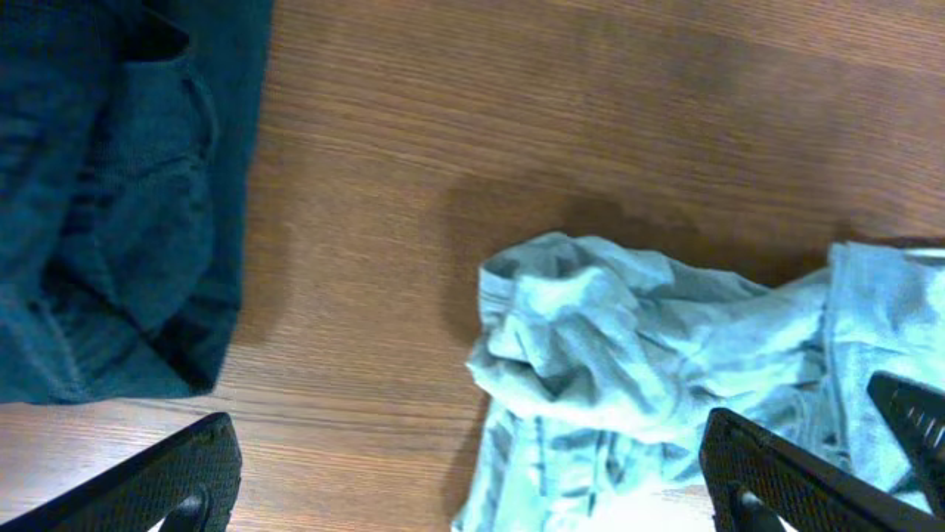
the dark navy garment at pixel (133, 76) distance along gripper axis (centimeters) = 13.2
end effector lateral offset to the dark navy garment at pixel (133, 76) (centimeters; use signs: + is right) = -13.5
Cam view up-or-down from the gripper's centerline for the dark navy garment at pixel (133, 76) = up
